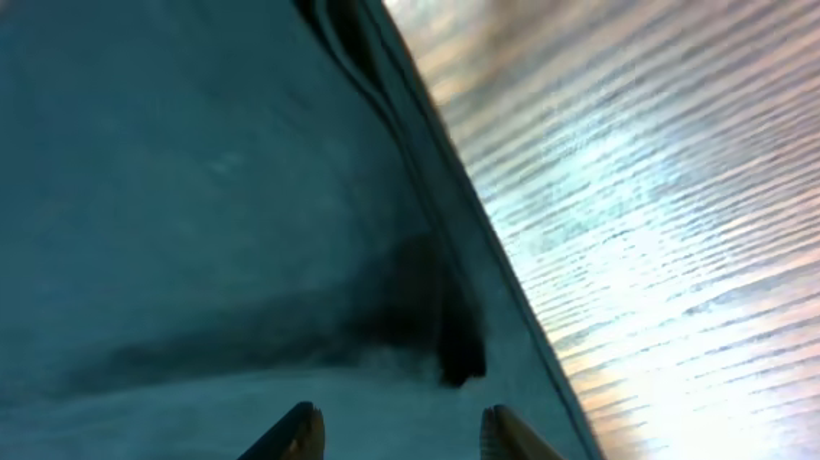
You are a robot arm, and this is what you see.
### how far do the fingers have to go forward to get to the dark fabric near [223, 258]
7.6 cm

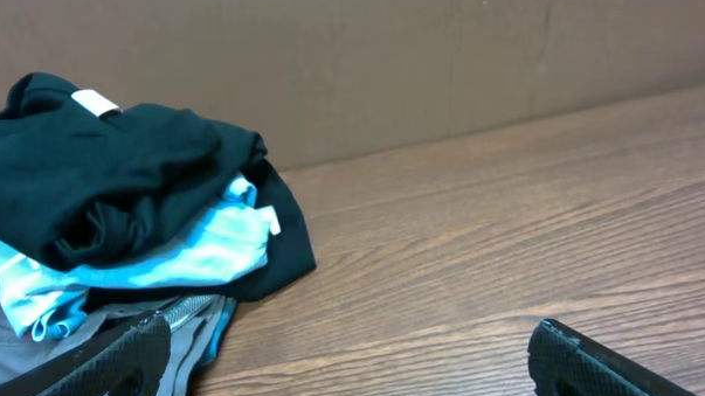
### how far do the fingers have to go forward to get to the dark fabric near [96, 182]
15.7 cm

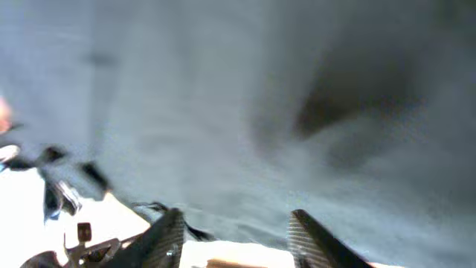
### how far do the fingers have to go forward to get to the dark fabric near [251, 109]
4.1 cm

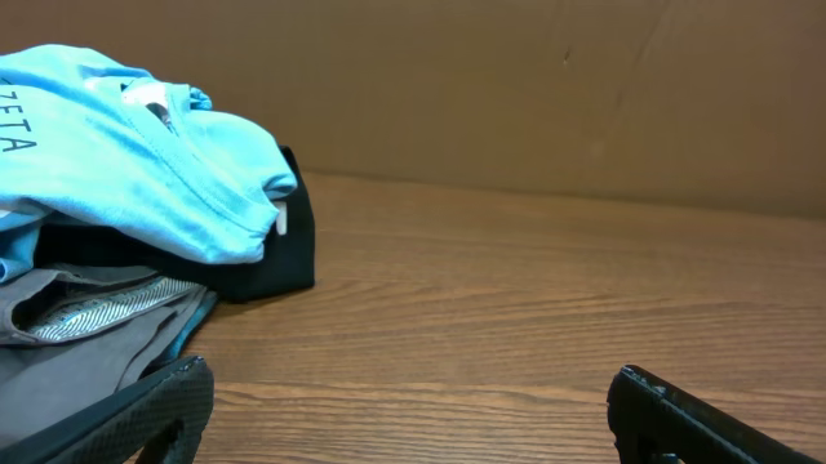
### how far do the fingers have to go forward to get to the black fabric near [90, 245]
17.1 cm

